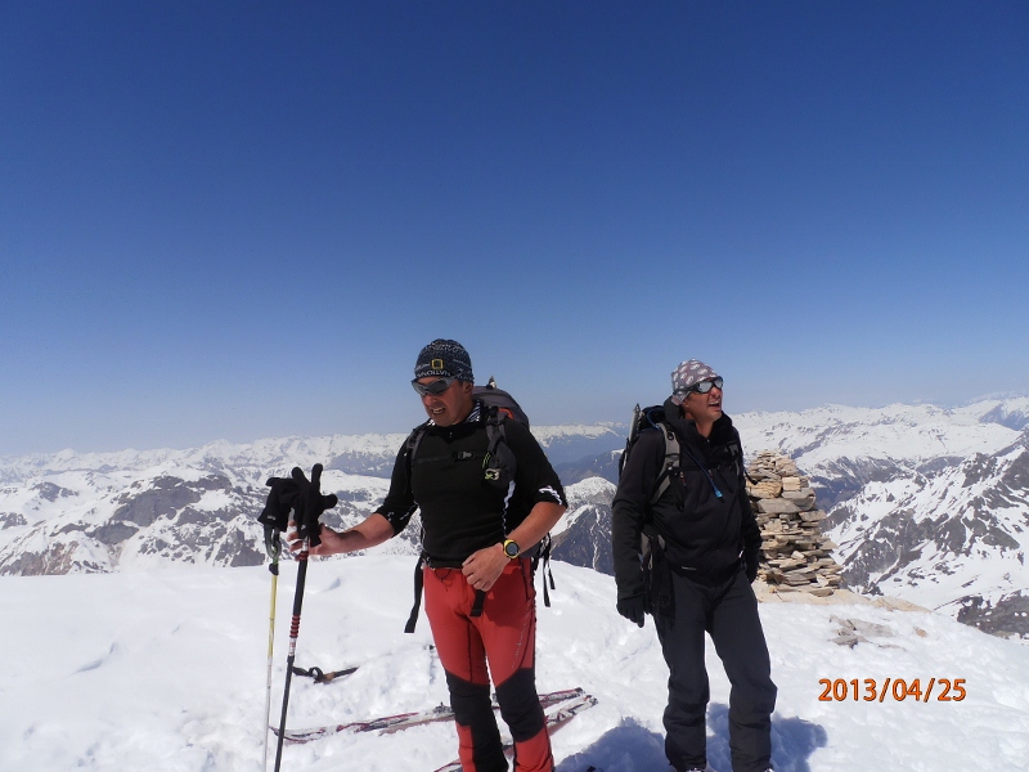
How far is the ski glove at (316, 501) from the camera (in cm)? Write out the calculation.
Endpoints: (313, 466), (317, 544)
True size ≈ 25.7 cm
Size in pixels = √((317 − 313)² + (544 − 466)²) = 78 px
Focal length ≈ 710 px
Depth = focal length × true size ÷ size in pixels = 710 × 25.7 ÷ 78 = 233.9 cm
